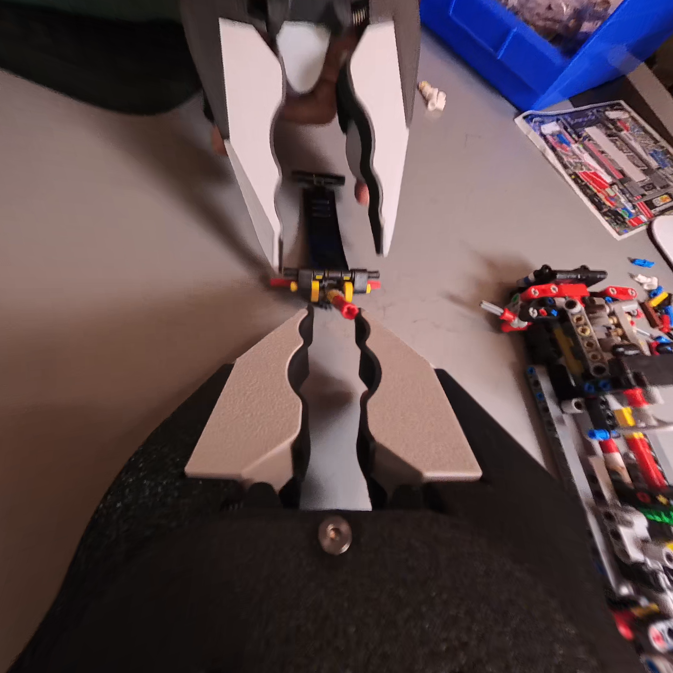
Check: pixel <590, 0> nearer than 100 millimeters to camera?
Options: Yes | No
No
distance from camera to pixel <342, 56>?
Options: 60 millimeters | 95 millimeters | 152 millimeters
152 millimeters
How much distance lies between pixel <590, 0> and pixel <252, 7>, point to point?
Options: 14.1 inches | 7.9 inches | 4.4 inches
14.1 inches
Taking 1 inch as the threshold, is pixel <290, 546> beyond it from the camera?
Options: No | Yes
Yes
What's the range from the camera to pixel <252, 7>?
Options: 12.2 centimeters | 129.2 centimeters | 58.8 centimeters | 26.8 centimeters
12.2 centimeters
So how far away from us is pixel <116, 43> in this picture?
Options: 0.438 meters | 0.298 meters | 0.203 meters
0.203 meters
